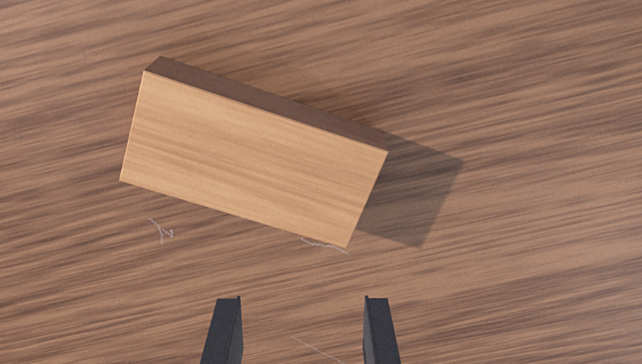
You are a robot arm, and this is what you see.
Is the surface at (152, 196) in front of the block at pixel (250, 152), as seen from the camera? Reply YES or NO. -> NO
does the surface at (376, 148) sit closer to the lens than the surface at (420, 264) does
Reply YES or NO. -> YES
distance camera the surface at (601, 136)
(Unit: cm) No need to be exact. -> 22cm
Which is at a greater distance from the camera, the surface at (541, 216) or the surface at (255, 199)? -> The surface at (541, 216)
